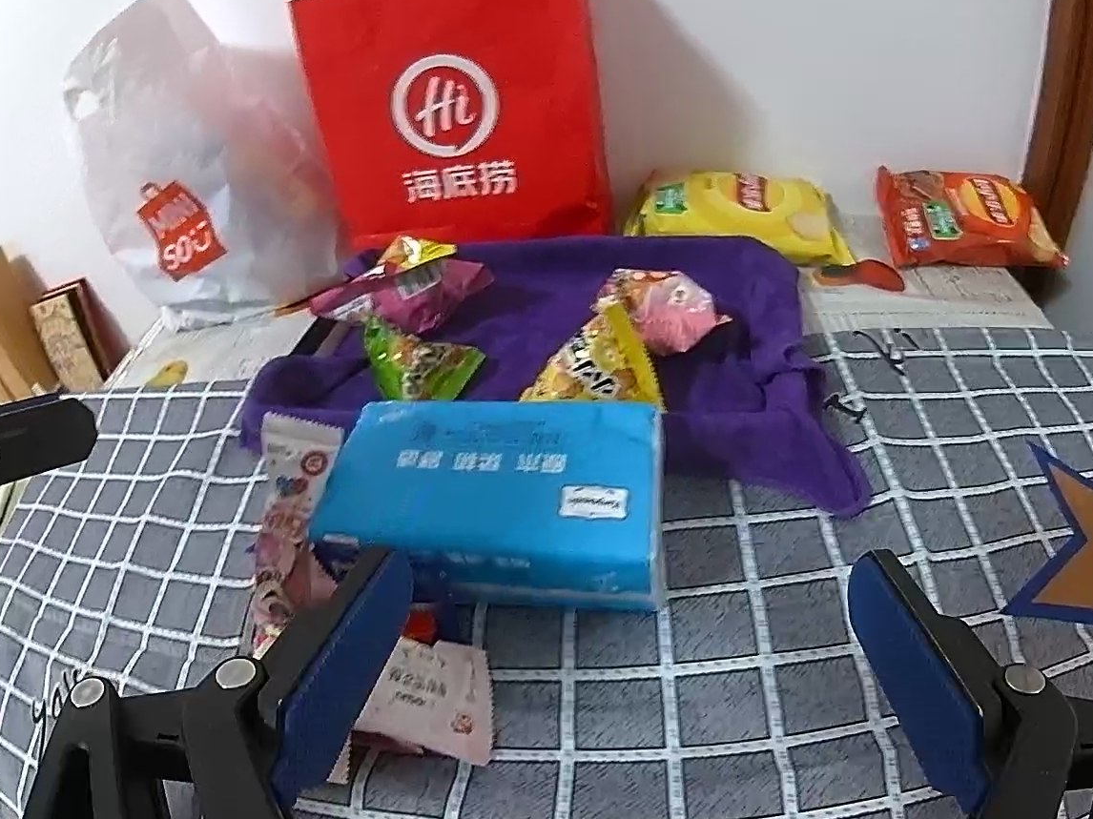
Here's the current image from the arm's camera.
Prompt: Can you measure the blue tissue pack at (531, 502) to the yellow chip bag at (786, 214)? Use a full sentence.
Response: A string stretched from the blue tissue pack at (531, 502) to the yellow chip bag at (786, 214) would measure 355 millimeters.

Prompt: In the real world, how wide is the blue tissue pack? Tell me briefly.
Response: Measured across, the blue tissue pack comes to 92 millimeters.

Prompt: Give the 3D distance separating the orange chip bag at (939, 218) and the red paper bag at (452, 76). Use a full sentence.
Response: The distance from the orange chip bag at (939, 218) to the red paper bag at (452, 76) is 430 millimeters.

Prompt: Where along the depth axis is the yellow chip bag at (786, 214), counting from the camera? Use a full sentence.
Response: The yellow chip bag at (786, 214) has a depth from the camera of 474 millimeters.

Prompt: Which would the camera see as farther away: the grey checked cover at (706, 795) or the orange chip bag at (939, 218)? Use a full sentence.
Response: Ranking the grey checked cover at (706, 795) and the orange chip bag at (939, 218) by depth, the farther comes out as the orange chip bag.

